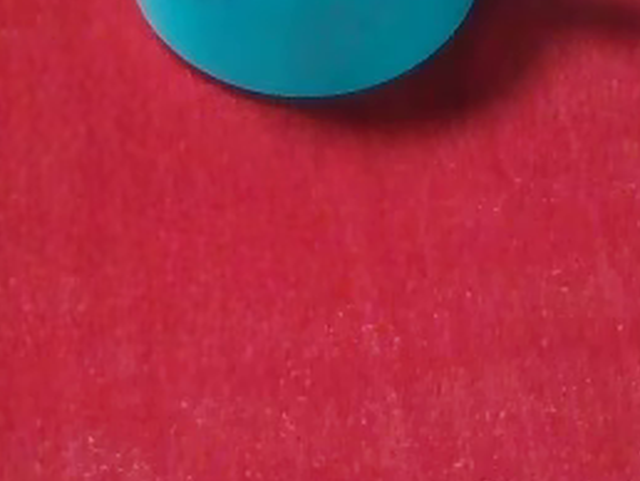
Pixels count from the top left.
* **pixel (522,226) camera distance (centimeters):** 43
* **pixel (422,88) camera distance (centimeters):** 45
* **viewer distance to pixel (28,407) (centimeters):** 40
* **sensor-to-pixel (395,13) distance (centimeters):** 42
